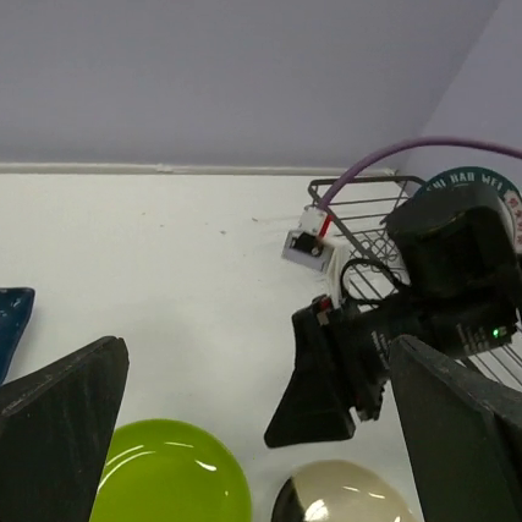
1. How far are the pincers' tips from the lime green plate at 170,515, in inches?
around 12.0 inches
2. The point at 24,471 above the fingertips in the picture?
no
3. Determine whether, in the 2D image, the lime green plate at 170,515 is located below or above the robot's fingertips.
below
